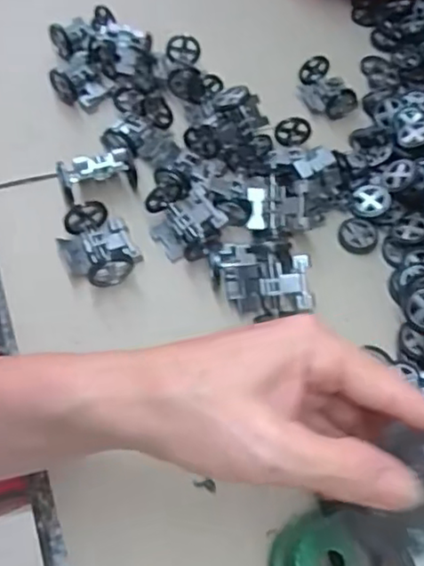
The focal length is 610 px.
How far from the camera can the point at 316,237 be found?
1.317ft

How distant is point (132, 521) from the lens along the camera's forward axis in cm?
31.9

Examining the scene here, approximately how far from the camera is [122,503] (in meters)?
0.32

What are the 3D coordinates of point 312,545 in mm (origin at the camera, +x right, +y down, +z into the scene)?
(47, 119, 291)

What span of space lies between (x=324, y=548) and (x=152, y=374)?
126 mm

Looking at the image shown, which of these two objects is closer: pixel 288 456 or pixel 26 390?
pixel 288 456

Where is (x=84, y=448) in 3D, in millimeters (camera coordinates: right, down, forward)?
(-50, 66, 263)

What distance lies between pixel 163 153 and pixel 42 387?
0.745 ft

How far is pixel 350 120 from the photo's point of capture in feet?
1.55

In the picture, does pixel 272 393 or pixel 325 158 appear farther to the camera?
pixel 325 158

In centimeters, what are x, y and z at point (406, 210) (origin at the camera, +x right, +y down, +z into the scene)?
(13.6, -5.1, 41.2)

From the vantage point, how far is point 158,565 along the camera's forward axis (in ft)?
1.02

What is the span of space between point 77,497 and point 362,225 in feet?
0.78

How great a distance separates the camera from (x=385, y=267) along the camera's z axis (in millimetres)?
402

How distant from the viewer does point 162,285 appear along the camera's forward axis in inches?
15.38

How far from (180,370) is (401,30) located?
42.5cm

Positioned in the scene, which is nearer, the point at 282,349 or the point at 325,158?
the point at 282,349

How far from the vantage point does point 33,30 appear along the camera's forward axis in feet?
2.00

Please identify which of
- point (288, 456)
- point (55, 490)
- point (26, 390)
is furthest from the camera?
point (55, 490)

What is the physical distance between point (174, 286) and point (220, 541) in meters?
0.15

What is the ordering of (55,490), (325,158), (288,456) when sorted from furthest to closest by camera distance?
(325,158)
(55,490)
(288,456)

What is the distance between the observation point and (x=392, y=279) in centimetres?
39.0

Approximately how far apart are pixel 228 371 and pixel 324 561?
4.71 inches
